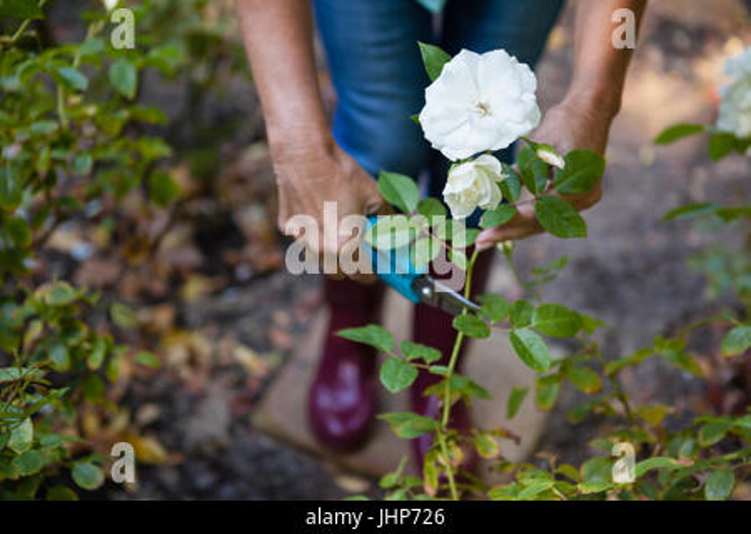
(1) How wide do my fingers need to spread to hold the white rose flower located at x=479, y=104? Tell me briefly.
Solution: Approximately 2.9 in.
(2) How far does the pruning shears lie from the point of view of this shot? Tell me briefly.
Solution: I'd estimate 31.8 in.
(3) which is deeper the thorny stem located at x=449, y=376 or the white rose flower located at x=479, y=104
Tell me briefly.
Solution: The farther one is the thorny stem.
